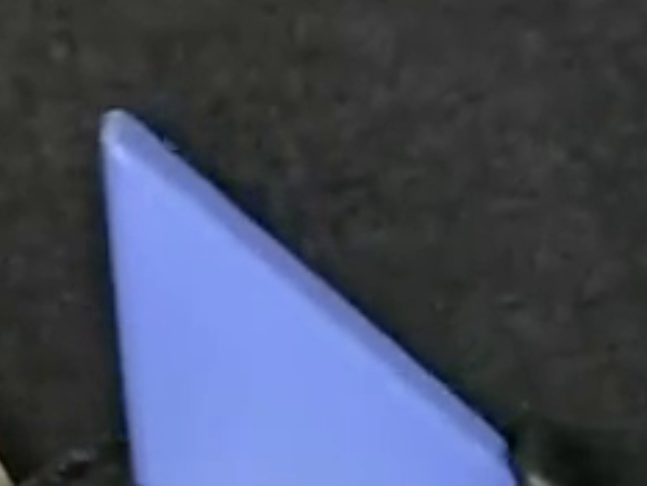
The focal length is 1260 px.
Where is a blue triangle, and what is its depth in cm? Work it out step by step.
Position in the image: (312, 467)
Edge pixels: (131, 440), (465, 407)
Apparent span = sqrt((465 - 131)^2 + (440 - 407)^2) = 336 px
True span: about 3.1 cm
Depth = focal length * true span / apparent span = 1260 * 3.1 / 336 = 11.6 cm
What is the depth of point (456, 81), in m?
0.108
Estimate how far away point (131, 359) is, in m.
0.112
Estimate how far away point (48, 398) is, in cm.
11.9
